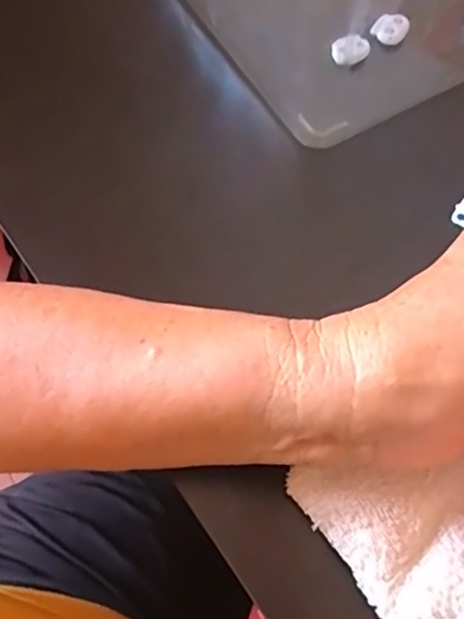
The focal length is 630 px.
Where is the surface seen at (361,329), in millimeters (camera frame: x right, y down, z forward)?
(42, 6, 205)

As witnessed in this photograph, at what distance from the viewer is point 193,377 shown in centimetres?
21.7

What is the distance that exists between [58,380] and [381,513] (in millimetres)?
131

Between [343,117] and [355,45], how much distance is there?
44 mm

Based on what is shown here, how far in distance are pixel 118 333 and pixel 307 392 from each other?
7.3 cm

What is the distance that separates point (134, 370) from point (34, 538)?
249mm

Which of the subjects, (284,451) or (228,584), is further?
(228,584)

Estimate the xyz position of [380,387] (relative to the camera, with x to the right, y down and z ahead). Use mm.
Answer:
(45, 24, 195)

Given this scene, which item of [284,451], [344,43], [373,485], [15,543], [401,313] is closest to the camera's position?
[401,313]

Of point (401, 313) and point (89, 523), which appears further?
point (89, 523)

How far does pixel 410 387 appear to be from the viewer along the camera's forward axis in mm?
193

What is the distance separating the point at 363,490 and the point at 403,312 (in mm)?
83

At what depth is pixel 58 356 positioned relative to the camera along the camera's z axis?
0.764 ft

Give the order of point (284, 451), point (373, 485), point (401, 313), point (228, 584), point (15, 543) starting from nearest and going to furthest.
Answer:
point (401, 313)
point (284, 451)
point (373, 485)
point (15, 543)
point (228, 584)

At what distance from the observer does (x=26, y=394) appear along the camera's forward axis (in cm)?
23.3

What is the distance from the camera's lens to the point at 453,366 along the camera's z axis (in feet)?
0.626

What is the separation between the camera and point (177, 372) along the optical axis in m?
0.219

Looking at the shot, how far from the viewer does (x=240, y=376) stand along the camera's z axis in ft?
0.697

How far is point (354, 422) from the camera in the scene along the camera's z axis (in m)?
0.202

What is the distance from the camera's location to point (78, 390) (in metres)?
0.228

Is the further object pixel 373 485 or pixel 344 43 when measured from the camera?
pixel 344 43

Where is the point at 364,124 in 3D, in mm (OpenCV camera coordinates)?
(73, -102, 346)

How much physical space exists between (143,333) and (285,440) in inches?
2.49
